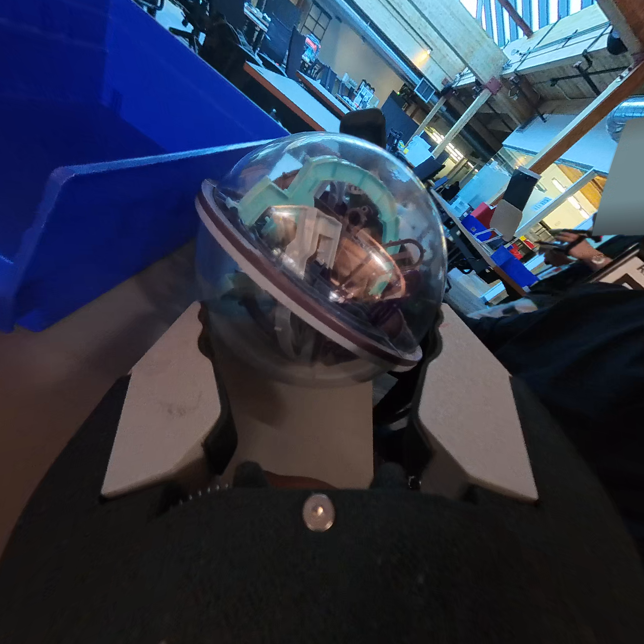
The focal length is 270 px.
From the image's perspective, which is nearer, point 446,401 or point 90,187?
point 446,401

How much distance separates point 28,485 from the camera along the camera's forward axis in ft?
0.358

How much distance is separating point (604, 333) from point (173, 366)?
433 millimetres

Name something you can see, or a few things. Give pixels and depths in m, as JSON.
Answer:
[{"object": "blue bin", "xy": [101, 172], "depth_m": 0.096}, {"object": "maze ball", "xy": [320, 257], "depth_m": 0.108}]

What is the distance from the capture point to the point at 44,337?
14.2cm

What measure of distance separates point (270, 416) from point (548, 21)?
8079 mm

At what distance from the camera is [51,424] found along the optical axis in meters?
0.124

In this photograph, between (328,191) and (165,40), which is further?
(165,40)

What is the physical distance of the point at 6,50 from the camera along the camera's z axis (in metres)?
0.214

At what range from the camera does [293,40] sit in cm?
241.6

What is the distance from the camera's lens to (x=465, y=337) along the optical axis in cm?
10.0

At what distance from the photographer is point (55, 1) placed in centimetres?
22.5

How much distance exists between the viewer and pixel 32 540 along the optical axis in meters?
0.049

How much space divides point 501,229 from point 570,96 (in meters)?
5.153

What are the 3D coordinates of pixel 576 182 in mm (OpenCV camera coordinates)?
(4010, -2197, 4302)

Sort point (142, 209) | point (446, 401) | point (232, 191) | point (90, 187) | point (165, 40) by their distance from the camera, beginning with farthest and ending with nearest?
1. point (165, 40)
2. point (142, 209)
3. point (232, 191)
4. point (90, 187)
5. point (446, 401)

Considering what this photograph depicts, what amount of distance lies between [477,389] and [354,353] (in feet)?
0.151

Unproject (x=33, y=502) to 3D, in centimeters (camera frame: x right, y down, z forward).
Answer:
(-5.8, 3.6, 5.5)
